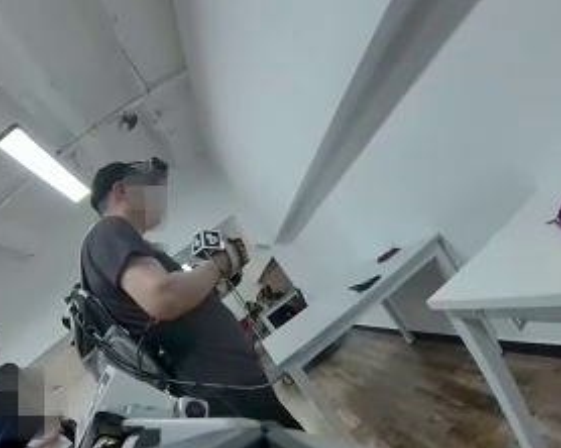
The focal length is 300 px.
**Question:** Camera distance of the point at column 257, row 156 in cm? Roughly is fine. Leave out the unit.
**Answer:** 254

**Question:** closest to cam between the point at column 49, row 176 and the point at column 295, row 374?
**Answer:** point at column 295, row 374

**Question:** Is the point at column 206, row 206 set back farther from the camera than the point at column 487, row 438?
**Answer:** yes

